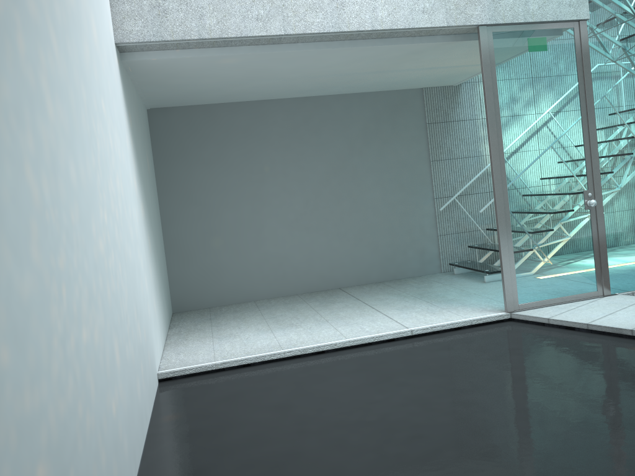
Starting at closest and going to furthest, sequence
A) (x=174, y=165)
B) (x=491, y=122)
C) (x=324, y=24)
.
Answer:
(x=324, y=24), (x=491, y=122), (x=174, y=165)

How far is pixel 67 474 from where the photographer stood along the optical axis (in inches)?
51.4

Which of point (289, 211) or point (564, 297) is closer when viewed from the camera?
point (564, 297)

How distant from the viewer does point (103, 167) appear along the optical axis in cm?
235

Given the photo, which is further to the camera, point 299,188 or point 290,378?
point 299,188

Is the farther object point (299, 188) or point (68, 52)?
point (299, 188)

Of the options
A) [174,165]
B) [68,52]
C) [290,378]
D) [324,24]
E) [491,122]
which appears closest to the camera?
[68,52]

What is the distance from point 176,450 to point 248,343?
148 cm

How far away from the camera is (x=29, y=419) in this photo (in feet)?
3.59

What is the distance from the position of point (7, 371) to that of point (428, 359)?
2.65 m

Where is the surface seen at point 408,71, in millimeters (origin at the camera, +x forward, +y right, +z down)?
(4937, 816, -1324)

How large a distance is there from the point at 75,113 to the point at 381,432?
1775mm

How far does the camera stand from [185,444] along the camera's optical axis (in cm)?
250

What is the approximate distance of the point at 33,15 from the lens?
1.51m

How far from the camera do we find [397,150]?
583 cm

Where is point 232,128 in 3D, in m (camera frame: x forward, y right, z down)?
(5.47, -0.85, -0.90)

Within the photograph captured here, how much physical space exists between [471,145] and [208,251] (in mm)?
3037

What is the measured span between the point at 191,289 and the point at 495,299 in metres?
2.86

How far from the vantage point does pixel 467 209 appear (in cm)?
601

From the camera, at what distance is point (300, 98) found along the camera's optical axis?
18.4ft

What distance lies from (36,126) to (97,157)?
848 mm

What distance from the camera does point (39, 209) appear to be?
1344mm

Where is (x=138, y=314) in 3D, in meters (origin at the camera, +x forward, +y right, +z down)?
(2.90, -0.94, 0.51)
